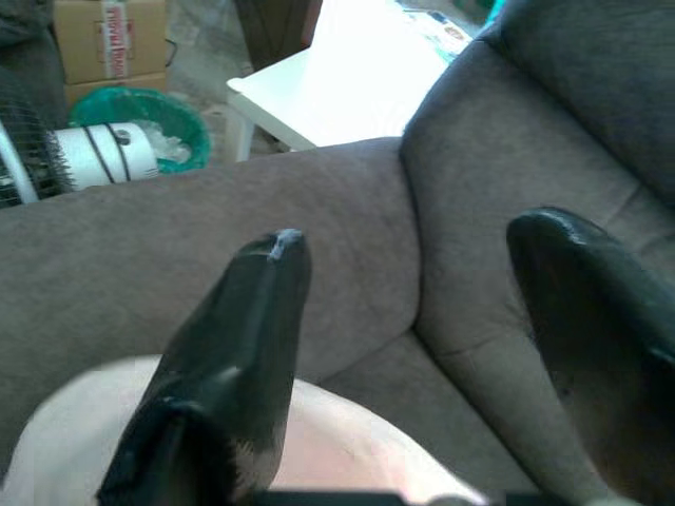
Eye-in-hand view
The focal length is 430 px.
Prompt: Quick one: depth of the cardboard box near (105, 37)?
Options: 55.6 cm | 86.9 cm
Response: 86.9 cm

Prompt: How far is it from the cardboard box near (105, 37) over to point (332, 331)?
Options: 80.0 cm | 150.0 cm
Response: 80.0 cm

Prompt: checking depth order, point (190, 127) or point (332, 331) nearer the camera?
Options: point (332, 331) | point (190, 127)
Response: point (332, 331)

